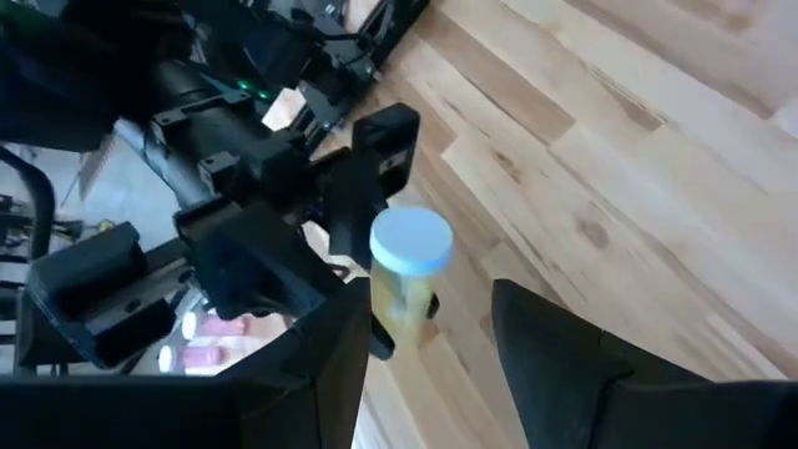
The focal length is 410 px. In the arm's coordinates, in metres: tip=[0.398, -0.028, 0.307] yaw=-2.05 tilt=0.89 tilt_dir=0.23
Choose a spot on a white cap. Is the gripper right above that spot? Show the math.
White cap: at (413, 237)
Spot straight below the gripper: (648, 329)
Offset right in the image ≈ -0.015 m
Offset up in the image ≈ 0.022 m
Image right, in the arm's axes = (cos(yaw), sin(yaw)) = (cos(-2.05), sin(-2.05)) = (-0.461, -0.887)
Image up, in the arm's axes = (-sin(yaw), cos(yaw)) = (0.887, -0.461)
Move = offset right · image right + offset up · image up = -0.015 · (-0.461, -0.887) + 0.022 · (0.887, -0.461) = (0.026, 0.003) m
Goal = tip + move = (0.398, -0.028) + (0.026, 0.003) = (0.424, -0.025) m
Length of the move = √(0.026² + 0.003²) = 0.026 m
Lined up (within 0.02 m)? 0.026 ≥ 0.02, so no
